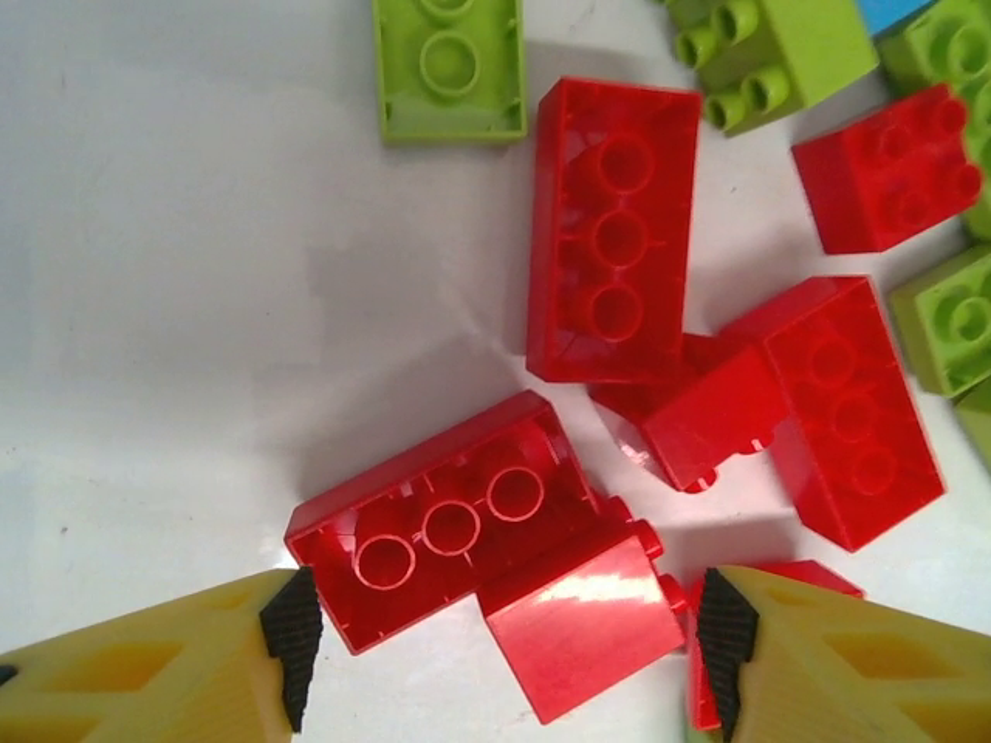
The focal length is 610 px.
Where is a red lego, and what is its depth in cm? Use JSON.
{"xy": [613, 186], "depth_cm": 13.1}
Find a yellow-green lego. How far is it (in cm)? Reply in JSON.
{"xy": [940, 310], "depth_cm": 16.5}
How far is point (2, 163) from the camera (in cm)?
12.5
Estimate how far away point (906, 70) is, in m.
0.153
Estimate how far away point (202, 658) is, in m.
0.065
